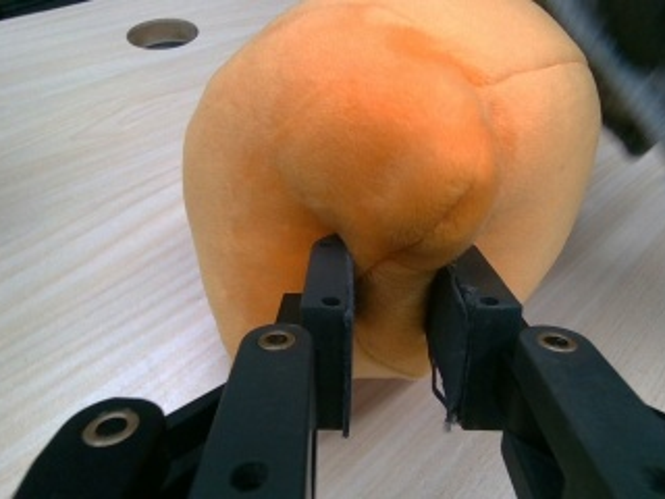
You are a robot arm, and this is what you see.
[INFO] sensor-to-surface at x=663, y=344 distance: 17.5cm
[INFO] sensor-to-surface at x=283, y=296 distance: 9.0cm
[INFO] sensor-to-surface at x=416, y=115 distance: 7.0cm
